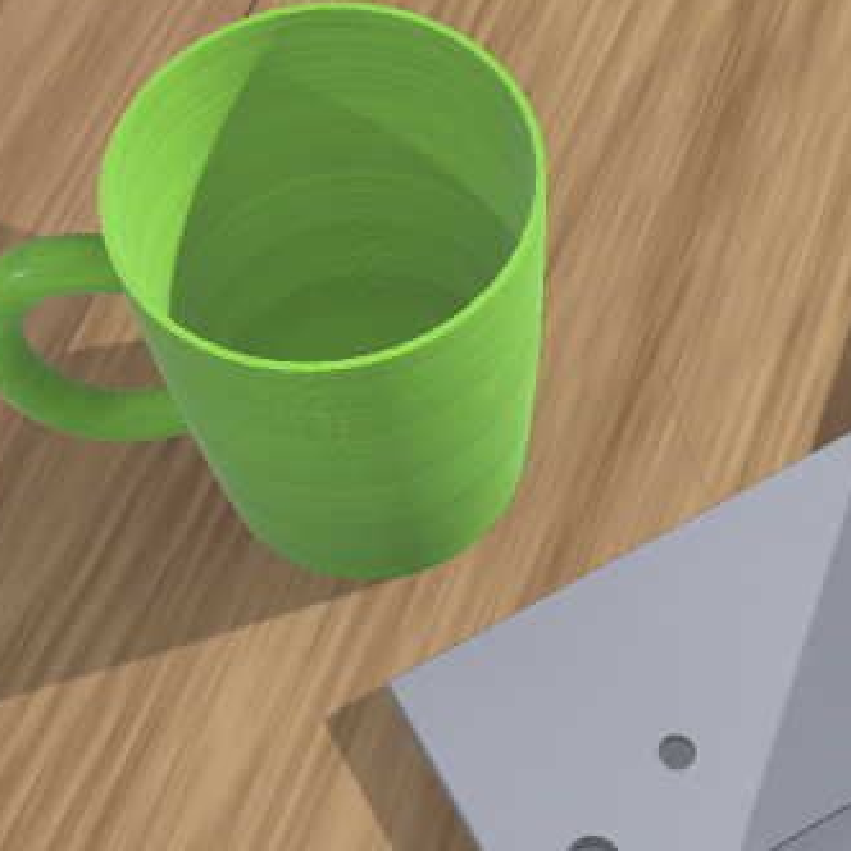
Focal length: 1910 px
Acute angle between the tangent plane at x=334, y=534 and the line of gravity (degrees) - 4 deg
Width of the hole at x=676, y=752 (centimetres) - 0.7 centimetres
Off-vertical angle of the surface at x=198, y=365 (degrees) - 1 deg
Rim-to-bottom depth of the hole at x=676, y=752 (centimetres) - 0.4 centimetres
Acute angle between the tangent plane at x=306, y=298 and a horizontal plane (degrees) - 85 deg
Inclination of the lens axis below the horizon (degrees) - 62 deg
